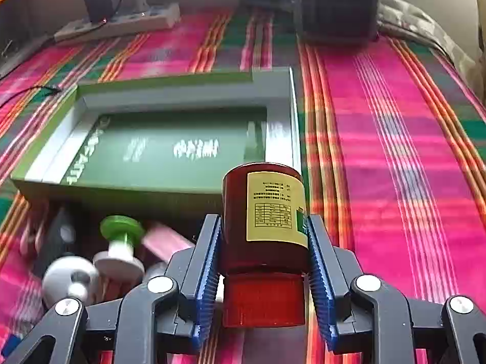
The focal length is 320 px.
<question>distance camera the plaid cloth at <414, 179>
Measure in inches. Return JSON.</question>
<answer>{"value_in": 9.3}</answer>
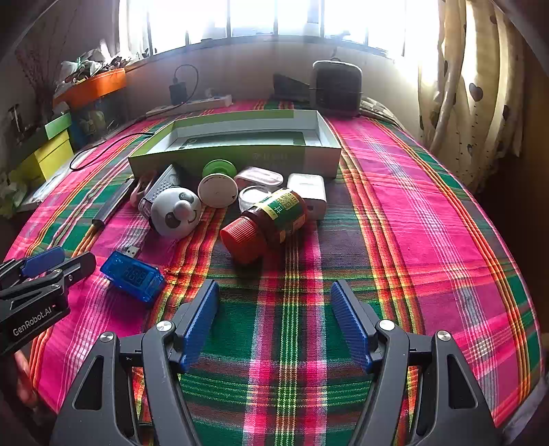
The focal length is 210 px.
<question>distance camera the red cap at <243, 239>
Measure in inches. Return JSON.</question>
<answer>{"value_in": 4.8}</answer>
